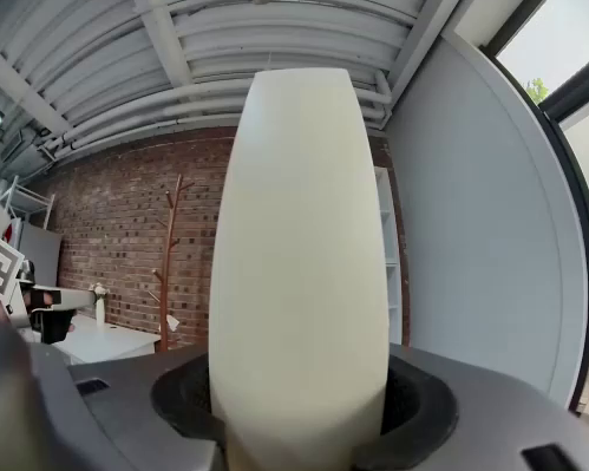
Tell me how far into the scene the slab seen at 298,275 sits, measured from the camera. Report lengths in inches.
around 2.8 in
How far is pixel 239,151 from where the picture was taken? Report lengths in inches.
around 3.9 in
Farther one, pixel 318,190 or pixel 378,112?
pixel 378,112
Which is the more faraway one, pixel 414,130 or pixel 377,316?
pixel 414,130
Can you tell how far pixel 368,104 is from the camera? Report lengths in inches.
around 53.4 in
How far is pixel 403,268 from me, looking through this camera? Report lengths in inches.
around 49.9 in
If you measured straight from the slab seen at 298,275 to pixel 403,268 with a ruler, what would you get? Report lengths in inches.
around 58.9 in
